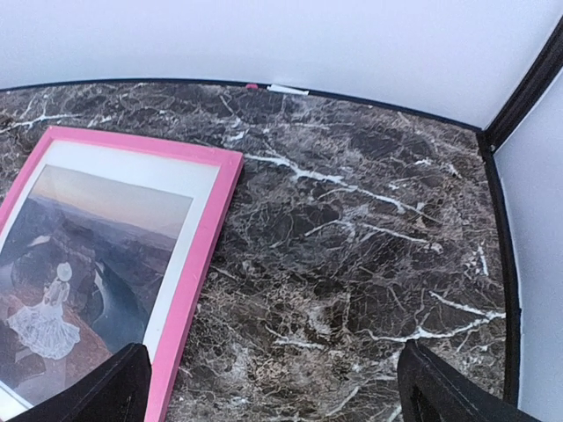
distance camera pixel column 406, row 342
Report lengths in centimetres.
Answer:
I'd estimate 27.1 cm.
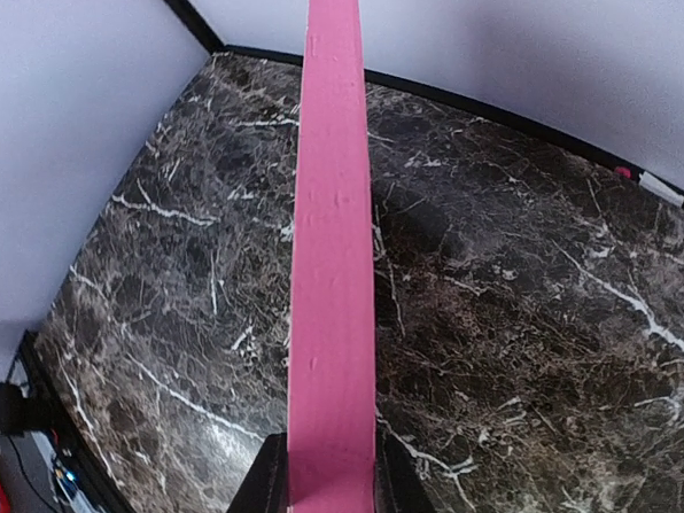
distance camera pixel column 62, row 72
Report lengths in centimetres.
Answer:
I'd estimate 50.1 cm.
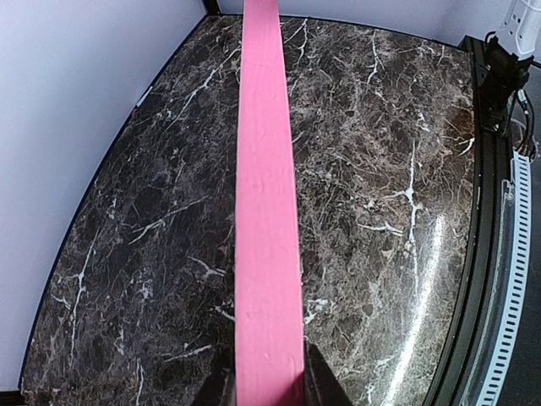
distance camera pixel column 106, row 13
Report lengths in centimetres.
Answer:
I'd estimate 45.6 cm.
